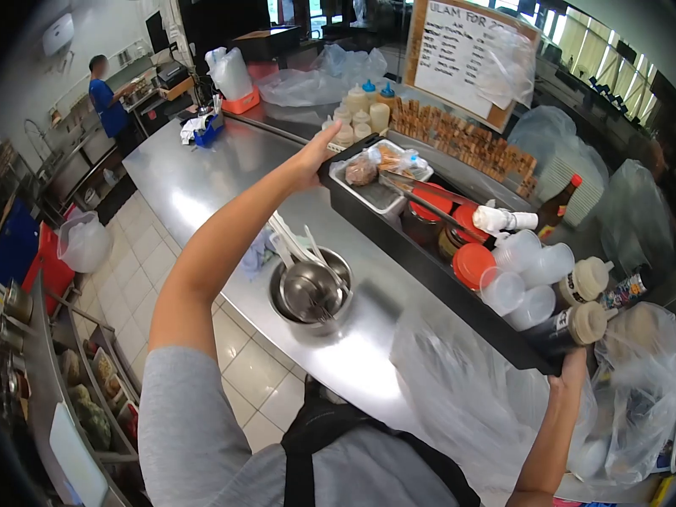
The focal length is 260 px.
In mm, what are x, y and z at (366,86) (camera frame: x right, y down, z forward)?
(86, -554, 724)

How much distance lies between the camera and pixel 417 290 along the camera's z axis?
1.766 feet

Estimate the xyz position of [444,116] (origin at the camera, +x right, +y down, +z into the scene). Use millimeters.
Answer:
(283, -372, 589)

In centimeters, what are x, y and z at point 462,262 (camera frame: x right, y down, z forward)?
(16.4, 1.2, 31.4)

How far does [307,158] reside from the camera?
0.35 meters

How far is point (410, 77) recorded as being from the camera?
0.58 metres

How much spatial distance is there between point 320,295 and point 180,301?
0.38 m

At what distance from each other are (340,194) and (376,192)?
7.3 centimetres

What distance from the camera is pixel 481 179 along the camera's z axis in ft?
2.17

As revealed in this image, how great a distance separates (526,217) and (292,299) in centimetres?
48.8

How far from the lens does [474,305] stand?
13.63 inches

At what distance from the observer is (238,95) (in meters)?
1.03

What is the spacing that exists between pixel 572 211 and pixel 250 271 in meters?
1.11

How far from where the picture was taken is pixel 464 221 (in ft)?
1.12

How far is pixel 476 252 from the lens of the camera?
12.68 inches

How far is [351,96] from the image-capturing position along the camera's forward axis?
710mm

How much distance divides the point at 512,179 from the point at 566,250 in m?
0.43

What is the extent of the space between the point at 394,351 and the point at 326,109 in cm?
115.9
